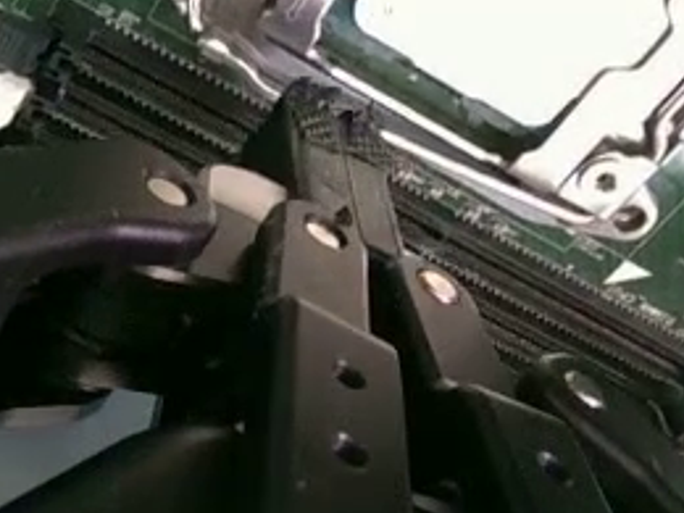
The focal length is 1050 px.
From the camera, how far is the point at <603, 267>? Answer in cm. Roughly 19.6 centimeters.
farther from camera: the point at <606, 56> or the point at <445, 388>? The point at <606, 56>.
How far is the point at <582, 403> from me, looking through this camera? Answer in cm. Roughly 11.7 centimeters.
I'd like the distance from the camera to the point at <222, 182>. Answer in cm. Roughly 12.7 centimeters.
Range to the point at <193, 214>? Answer in cm. Roughly 10.9 centimeters.
Where along the depth axis is the point at <374, 480>, counting from the camera? Answer in cm. Roughly 8.2 centimeters.
